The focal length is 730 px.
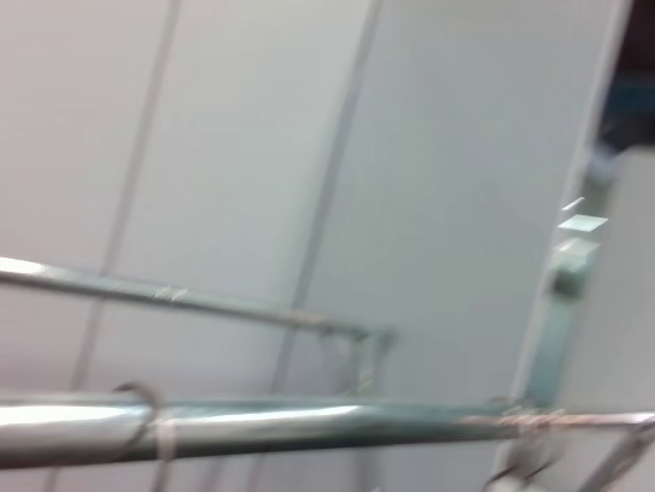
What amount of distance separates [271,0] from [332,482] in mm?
763

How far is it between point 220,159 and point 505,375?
541 millimetres

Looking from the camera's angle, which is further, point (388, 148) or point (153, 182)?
point (388, 148)

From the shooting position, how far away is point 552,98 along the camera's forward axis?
1129 mm

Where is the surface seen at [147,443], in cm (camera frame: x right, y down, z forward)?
(-7.0, 7.7, 28.5)

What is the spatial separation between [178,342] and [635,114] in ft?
15.028

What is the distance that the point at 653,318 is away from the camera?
2141 mm

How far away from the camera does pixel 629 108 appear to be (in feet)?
15.979

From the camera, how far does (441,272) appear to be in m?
1.195

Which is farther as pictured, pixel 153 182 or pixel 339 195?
pixel 339 195

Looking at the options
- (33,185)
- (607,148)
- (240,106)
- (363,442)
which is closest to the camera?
(363,442)

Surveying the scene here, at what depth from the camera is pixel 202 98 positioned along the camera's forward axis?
1064mm

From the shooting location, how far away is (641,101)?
4.832 m

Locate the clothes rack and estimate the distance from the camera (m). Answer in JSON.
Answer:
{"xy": [292, 425], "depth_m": 0.355}

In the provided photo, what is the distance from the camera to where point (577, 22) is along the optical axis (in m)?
1.119

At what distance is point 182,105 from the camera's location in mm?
1039

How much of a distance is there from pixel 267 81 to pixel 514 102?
386 mm

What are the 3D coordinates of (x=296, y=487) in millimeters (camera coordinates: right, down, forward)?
(-52, 405, 1226)
